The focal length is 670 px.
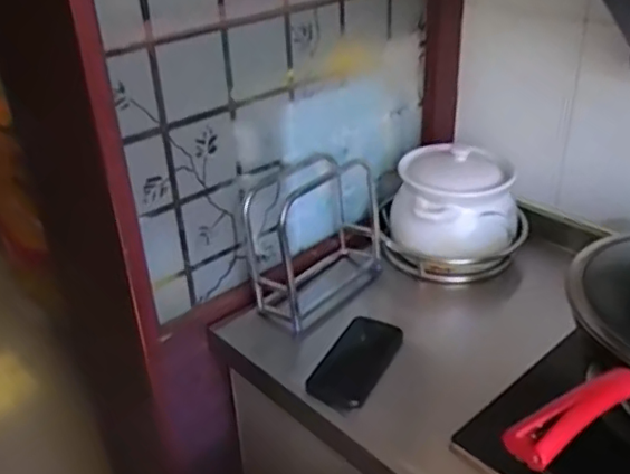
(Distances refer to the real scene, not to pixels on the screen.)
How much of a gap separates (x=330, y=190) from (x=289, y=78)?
0.696 feet

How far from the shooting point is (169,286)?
96.1 centimetres

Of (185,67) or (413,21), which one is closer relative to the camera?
(185,67)

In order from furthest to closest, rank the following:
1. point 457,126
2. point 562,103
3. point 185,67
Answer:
point 457,126 → point 562,103 → point 185,67

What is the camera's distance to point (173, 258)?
948mm

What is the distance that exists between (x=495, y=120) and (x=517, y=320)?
0.35m

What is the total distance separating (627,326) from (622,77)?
1.324ft

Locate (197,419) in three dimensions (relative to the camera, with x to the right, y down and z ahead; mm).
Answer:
(-199, 309, 1127)

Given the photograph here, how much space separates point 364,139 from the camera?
3.741ft

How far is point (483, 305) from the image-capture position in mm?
1133

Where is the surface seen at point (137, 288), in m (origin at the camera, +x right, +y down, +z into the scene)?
(-0.248, 0.073, 0.933)

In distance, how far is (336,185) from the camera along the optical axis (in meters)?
1.12

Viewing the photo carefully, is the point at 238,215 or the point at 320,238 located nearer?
the point at 238,215

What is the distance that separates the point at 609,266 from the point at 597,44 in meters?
0.37

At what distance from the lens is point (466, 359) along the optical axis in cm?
116.7

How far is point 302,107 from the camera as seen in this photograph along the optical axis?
1.02 meters

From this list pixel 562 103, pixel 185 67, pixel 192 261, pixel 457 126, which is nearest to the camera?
pixel 185 67

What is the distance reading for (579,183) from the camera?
1.14 m

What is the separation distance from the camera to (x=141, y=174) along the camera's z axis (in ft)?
2.81

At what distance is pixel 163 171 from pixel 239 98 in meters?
0.15

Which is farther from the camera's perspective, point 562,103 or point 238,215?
point 562,103

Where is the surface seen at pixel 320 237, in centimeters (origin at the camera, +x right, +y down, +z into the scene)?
(0.9, 0.1, 114.1)

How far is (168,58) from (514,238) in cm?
62.0
